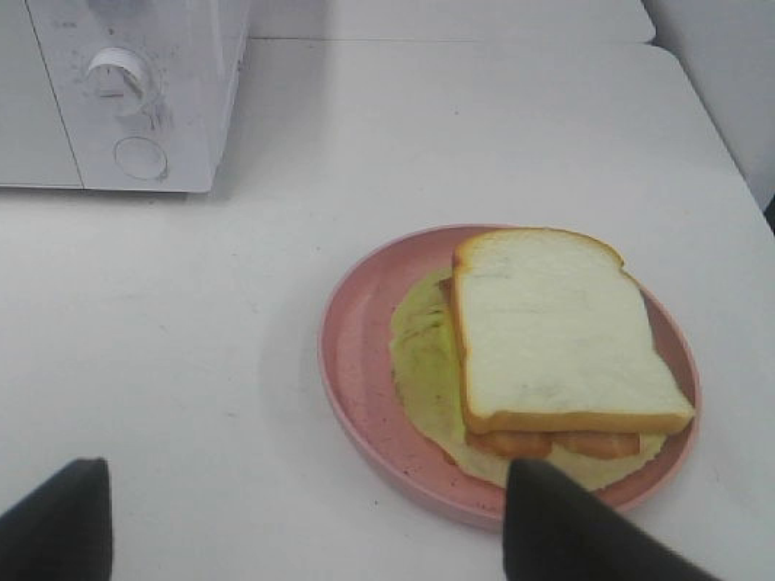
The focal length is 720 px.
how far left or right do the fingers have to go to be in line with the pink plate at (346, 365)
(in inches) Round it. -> 1in right
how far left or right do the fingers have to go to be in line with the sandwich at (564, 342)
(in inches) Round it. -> 6in right
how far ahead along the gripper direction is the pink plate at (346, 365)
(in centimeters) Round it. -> 30cm
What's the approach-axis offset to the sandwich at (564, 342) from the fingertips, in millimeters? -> 251mm
